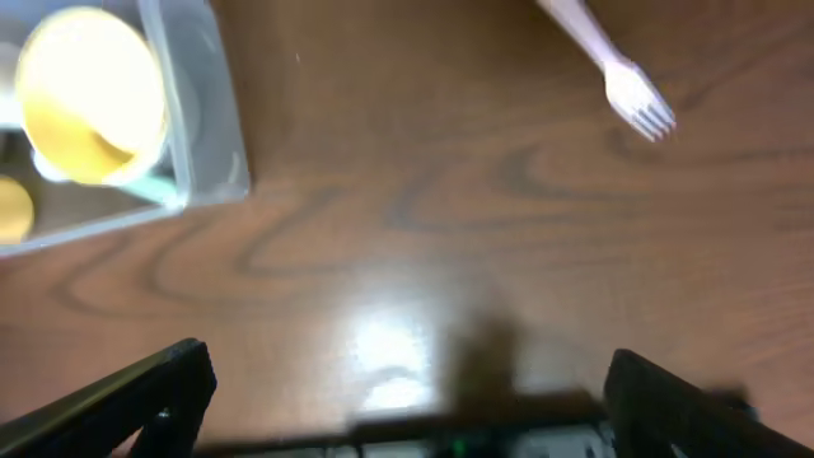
Query: can u tell if the container at <205, 169> is left or right of gripper
Result: Left.
Query: How far am I from the yellow bowl at <89, 87>, measured at the fingertips? (Unit: m) No need to be exact.
Result: Around 0.35 m.
Query: Estimate how much forward motion is left before the fingertips draw level with the container at <205, 169>. (Unit: m) No need to be exact.
Result: Around 0.27 m.
